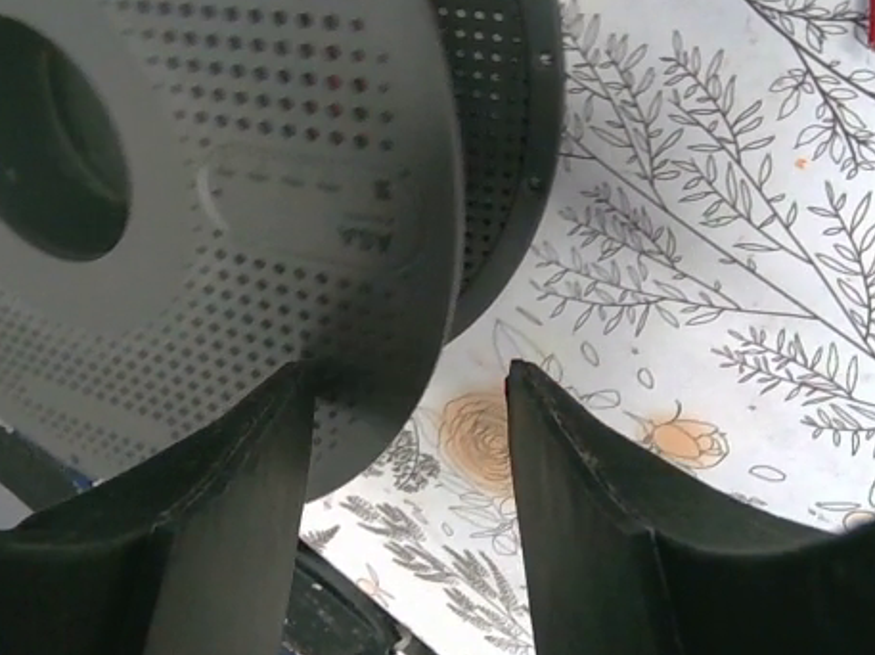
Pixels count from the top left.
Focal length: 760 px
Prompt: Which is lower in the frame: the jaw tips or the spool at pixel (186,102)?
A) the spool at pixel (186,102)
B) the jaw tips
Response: B)

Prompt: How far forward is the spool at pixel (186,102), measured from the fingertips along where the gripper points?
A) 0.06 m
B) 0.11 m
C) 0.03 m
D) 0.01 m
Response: C)

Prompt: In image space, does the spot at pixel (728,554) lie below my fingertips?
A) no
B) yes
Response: B)

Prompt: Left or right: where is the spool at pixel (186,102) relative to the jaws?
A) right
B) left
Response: B)

